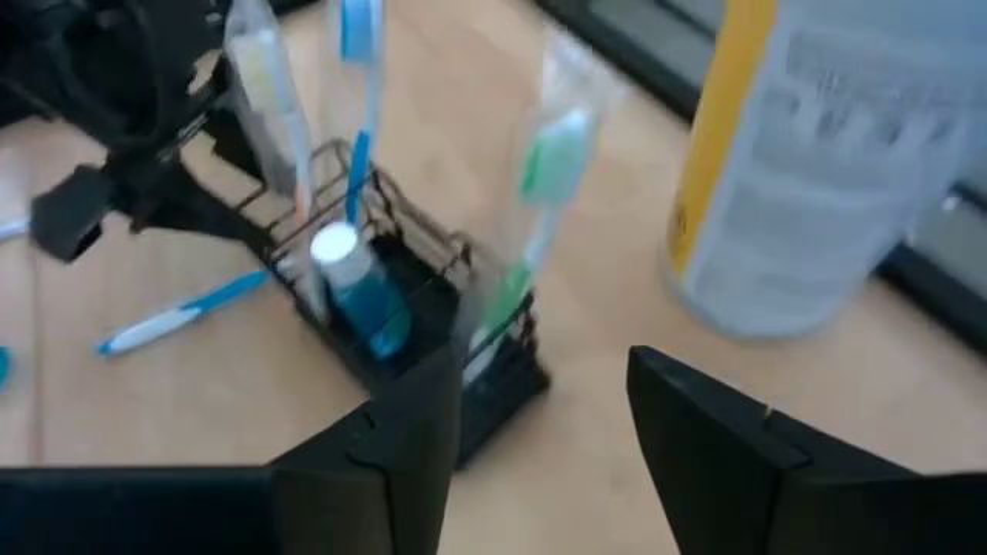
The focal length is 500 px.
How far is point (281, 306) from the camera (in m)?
0.337
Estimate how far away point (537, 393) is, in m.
0.273
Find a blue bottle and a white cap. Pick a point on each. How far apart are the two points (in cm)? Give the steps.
Blue bottle: at (367, 299), depth ≈ 25.2 cm
White cap: at (341, 253), depth ≈ 22.6 cm
Gap across the image ≈ 2.3 cm
Depth gap = 25.2 - 22.6 = 2.6 cm
Distance = sqrt(gap across the image^2 + depth gap^2) = sqrt(2.3^2 + 2.6^2) = 3.5 cm
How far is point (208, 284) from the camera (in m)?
0.356
